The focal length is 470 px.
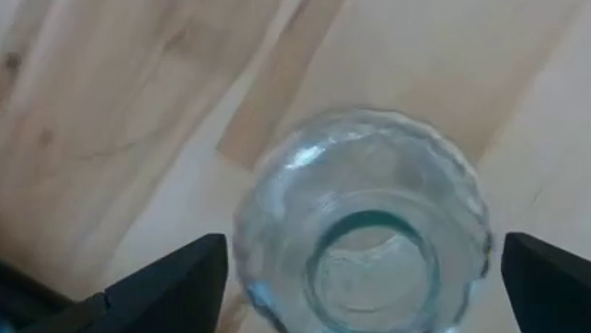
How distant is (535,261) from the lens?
0.088 meters

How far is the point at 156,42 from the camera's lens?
0.176 m

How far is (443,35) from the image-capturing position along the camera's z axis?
0.167 meters

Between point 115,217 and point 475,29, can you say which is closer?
point 475,29

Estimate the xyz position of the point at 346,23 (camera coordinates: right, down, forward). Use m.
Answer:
(0.019, -0.051, 0.169)

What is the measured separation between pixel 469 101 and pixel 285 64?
0.069m

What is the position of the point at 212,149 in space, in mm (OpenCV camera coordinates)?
(-31, -7, 181)

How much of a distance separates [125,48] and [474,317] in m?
0.169

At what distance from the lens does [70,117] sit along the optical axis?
0.183 m

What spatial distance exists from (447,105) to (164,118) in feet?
0.346

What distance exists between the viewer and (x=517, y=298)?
3.77 inches

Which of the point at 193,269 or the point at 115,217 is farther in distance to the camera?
the point at 115,217

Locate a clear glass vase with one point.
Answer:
(360, 258)

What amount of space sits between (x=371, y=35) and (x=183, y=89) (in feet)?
0.235

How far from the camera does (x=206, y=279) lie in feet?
0.308

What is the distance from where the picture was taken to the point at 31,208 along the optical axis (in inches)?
7.50

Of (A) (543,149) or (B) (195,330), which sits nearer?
(B) (195,330)

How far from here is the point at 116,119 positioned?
182 millimetres
